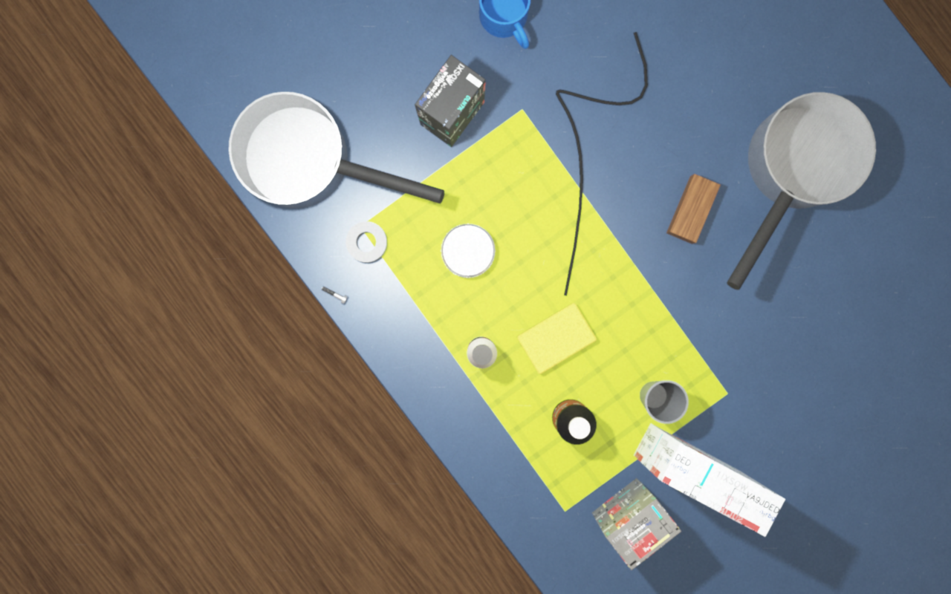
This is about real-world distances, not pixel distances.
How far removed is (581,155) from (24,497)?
159.0 cm

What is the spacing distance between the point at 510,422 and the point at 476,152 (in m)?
0.437

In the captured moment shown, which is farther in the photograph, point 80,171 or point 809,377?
point 80,171

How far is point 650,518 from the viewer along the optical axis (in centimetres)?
140.8

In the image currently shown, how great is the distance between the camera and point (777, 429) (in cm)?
158.0

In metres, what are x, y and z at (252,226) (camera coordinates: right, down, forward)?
(-0.523, -0.165, 2.312)

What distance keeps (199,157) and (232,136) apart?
877 millimetres

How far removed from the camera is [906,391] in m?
1.582

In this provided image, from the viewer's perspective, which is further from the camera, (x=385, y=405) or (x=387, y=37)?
(x=385, y=405)

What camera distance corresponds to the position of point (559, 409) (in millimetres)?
1515

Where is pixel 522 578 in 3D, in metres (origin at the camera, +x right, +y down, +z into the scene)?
(0.111, 0.662, 2.308)

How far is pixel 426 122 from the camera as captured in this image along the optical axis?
4.942ft

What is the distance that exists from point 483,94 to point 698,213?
0.385 meters

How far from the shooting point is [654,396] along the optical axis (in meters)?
1.574

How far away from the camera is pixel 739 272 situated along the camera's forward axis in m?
1.461

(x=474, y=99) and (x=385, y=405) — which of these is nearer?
(x=474, y=99)

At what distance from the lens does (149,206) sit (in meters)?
2.312

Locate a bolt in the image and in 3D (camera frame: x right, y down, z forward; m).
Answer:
(335, 295), at (-0.223, -0.003, 1.568)
